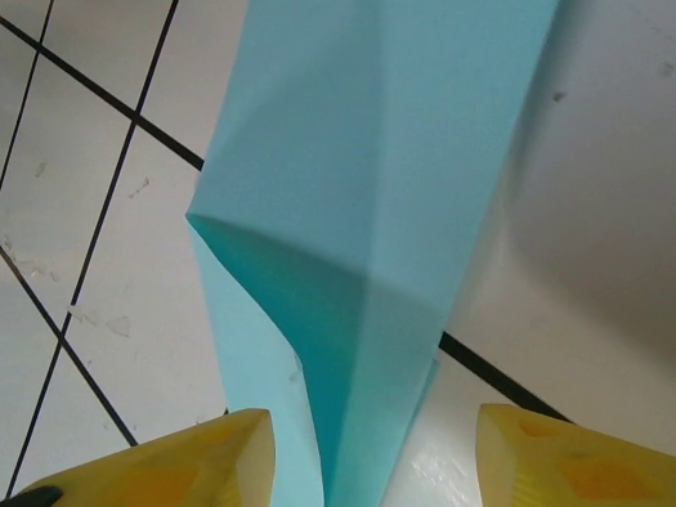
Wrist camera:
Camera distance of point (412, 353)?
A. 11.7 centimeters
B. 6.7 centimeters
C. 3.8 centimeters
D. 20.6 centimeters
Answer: A. 11.7 centimeters
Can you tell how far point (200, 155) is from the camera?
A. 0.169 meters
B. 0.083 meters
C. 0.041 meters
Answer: A. 0.169 meters
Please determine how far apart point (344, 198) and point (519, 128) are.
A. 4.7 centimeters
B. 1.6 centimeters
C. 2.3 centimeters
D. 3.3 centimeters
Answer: A. 4.7 centimeters
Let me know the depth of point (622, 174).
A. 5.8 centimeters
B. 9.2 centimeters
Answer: B. 9.2 centimeters
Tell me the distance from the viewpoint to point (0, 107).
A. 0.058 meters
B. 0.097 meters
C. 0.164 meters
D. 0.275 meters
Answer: D. 0.275 meters
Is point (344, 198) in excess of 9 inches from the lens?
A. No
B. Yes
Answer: A. No
